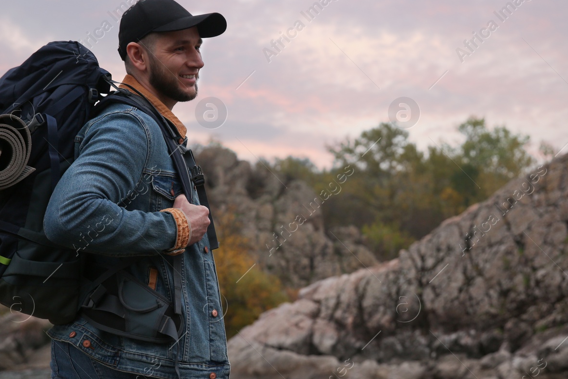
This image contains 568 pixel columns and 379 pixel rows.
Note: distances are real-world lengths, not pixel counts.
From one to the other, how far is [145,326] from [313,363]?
13904 mm

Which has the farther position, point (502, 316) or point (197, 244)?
point (502, 316)

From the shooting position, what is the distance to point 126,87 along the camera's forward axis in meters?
2.35

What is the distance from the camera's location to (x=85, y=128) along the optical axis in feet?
7.03

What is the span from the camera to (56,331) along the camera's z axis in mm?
2135

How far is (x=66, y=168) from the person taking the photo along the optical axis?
2.10 meters

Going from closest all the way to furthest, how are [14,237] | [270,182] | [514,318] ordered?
[14,237]
[514,318]
[270,182]

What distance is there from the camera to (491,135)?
57.1 metres

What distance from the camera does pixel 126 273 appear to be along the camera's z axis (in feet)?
6.84

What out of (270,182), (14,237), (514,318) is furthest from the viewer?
(270,182)

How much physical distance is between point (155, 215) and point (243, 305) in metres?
22.6

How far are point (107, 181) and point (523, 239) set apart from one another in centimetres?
1316

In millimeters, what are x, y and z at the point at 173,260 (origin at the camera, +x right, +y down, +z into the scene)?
(-368, 240, 2138)

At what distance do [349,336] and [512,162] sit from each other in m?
42.4

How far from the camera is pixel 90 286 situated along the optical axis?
6.85 feet

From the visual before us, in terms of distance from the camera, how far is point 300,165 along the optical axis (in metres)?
58.8

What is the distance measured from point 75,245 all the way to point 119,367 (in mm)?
424

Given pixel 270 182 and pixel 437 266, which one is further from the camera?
pixel 270 182

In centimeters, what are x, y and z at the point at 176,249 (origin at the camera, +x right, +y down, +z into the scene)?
(-35, 20, 209)

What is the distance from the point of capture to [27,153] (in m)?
2.02

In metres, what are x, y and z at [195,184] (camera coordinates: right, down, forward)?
(-0.33, -0.02, 2.37)

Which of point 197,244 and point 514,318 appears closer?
point 197,244

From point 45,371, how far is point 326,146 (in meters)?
38.7
